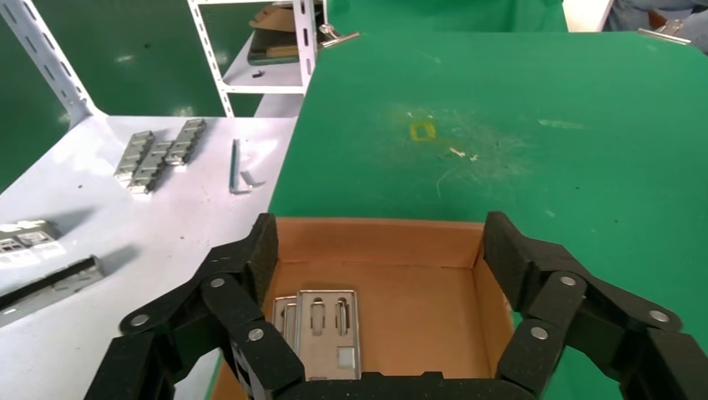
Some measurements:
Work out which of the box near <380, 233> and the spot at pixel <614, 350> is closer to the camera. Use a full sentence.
Of the box near <380, 233> and the spot at pixel <614, 350>, the shallower in depth is the spot at pixel <614, 350>.

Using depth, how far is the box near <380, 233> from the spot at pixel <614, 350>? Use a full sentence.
The spot at pixel <614, 350> lies at a distance from the box near <380, 233> of about 8.1 inches.

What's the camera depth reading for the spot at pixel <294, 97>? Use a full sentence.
Seen from the camera, the spot at pixel <294, 97> lies at a depth of 72.0 inches.

